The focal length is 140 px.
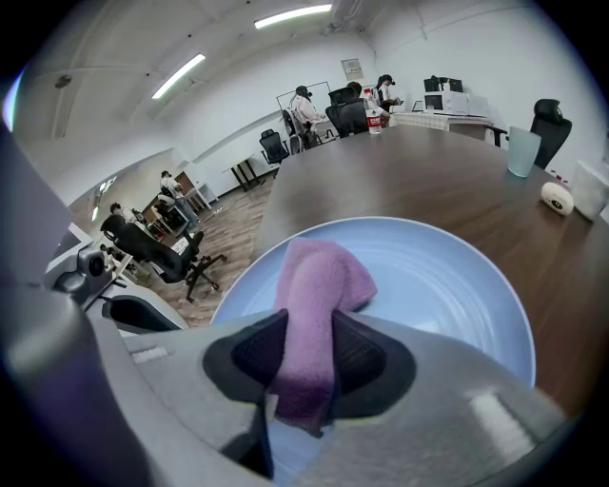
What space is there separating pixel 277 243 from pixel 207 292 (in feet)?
5.241

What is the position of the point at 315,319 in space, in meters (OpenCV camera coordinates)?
(0.006, 0.055, 0.091)

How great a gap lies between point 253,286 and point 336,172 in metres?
0.339

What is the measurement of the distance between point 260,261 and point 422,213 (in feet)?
0.723

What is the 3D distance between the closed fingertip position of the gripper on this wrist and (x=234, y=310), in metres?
0.075

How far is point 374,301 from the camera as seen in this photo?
0.383ft

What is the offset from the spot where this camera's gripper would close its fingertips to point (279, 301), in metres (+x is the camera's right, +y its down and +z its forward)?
(-0.017, 0.001, 0.012)

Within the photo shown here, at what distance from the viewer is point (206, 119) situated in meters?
2.653

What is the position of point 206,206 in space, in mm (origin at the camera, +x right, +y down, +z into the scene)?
(-3188, -1031, 4002)

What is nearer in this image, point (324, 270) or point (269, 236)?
point (324, 270)

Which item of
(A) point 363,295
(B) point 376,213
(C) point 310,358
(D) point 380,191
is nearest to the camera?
(C) point 310,358

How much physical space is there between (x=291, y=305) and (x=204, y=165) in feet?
16.210

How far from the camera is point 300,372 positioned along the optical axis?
0.078 m

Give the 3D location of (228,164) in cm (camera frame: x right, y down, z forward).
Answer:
(-218.8, -210.4, 348.0)

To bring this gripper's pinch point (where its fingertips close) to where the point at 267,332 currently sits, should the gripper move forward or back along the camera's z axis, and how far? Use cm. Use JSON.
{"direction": "back", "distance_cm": 3.5}

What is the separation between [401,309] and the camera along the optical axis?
0.336ft

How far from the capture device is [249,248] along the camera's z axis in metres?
1.622

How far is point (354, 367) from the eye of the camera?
6.5 centimetres

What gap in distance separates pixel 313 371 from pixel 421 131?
2.804 ft

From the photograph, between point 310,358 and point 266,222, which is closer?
point 310,358

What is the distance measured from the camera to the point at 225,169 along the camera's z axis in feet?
10.932

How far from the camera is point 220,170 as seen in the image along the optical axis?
11.670 ft

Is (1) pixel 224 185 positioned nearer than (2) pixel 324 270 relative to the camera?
No

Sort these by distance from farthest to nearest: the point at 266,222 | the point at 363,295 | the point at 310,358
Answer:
the point at 266,222 → the point at 363,295 → the point at 310,358

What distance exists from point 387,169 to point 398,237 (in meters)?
0.236

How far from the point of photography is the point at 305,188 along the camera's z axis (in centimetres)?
34.6

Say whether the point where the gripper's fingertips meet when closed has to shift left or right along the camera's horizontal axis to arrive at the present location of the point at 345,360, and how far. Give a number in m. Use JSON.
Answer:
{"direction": "right", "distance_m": 0.031}
